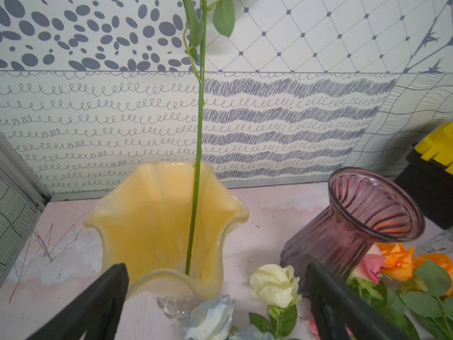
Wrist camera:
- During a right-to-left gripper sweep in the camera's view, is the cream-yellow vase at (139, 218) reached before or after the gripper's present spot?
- after
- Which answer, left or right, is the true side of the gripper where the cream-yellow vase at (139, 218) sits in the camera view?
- left
